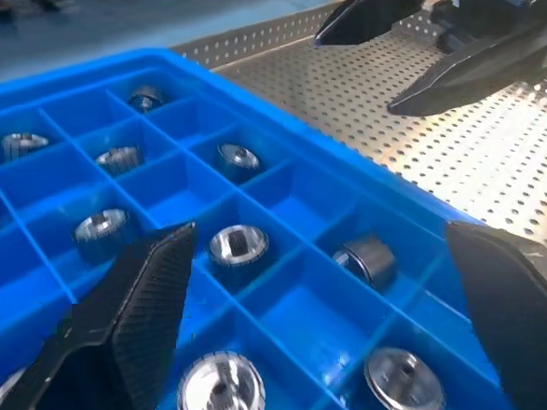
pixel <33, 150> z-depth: 26.2 cm
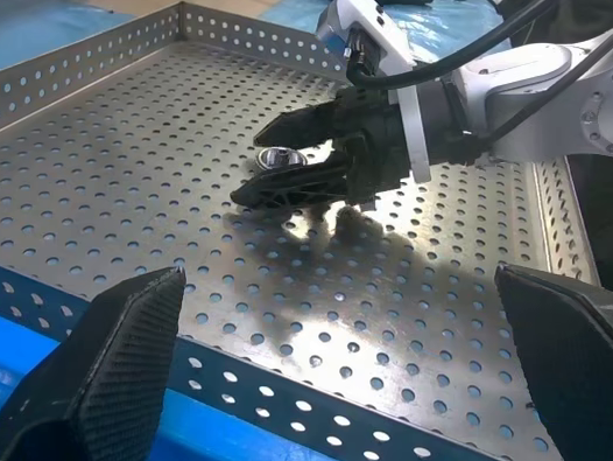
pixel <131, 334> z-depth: 7.4 cm
